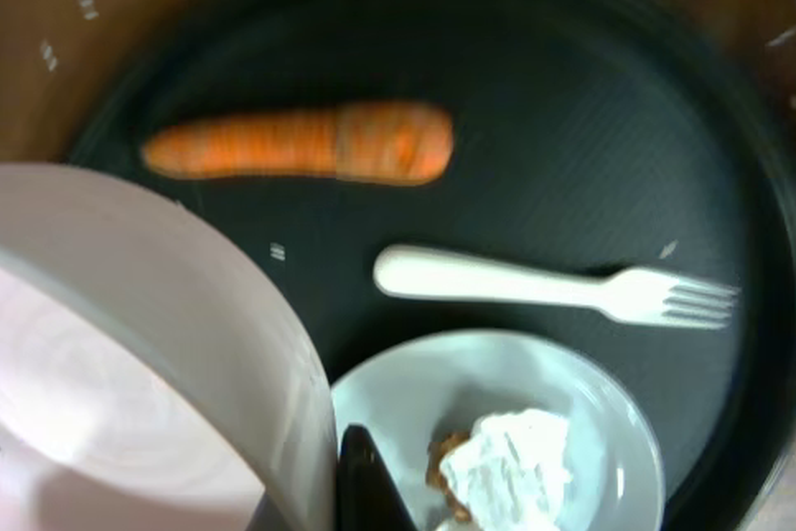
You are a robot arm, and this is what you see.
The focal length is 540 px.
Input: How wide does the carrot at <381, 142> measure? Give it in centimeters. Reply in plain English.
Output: My estimate is 2.6cm.
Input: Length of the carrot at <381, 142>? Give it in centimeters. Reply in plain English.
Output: It's 12.9cm long.
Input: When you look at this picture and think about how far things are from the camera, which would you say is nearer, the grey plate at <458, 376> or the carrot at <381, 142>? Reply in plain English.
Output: Pretty sure it's the carrot.
